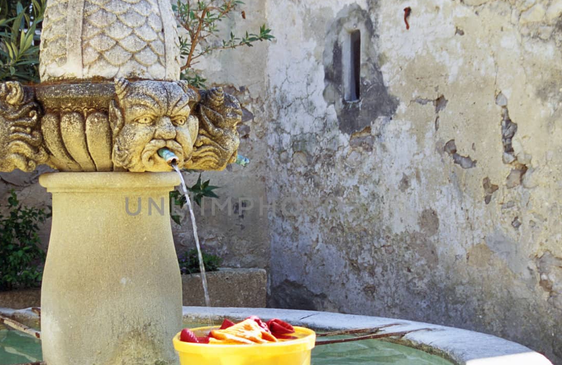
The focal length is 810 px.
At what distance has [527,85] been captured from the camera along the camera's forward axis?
4205mm

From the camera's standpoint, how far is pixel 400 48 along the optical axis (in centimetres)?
505

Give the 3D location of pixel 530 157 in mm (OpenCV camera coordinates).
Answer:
(1265, -123, 4168)

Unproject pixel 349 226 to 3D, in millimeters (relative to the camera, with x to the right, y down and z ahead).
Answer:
(459, 294, 5456)

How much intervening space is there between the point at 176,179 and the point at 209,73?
3.35 meters

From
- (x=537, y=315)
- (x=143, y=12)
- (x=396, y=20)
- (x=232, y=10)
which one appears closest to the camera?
(x=143, y=12)

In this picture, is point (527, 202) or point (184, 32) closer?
point (527, 202)

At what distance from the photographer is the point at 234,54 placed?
613 centimetres

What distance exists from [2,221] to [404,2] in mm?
2834

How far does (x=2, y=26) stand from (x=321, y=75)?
2.22m

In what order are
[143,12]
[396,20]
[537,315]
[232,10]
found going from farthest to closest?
1. [232,10]
2. [396,20]
3. [537,315]
4. [143,12]

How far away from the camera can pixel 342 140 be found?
5.50 meters

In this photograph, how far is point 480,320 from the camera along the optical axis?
4.46 meters

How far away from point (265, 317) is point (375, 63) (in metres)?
2.33

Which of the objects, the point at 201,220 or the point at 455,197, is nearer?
the point at 455,197

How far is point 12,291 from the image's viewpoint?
4.41 meters

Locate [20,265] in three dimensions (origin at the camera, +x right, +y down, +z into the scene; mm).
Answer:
(-1500, 477, 4575)

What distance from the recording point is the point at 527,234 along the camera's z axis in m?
4.19

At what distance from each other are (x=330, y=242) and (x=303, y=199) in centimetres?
44

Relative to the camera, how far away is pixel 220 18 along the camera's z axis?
5.74 metres

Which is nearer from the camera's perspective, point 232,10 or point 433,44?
point 433,44

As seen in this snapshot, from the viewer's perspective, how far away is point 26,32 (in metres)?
4.00

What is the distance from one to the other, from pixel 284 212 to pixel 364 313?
3.65 feet
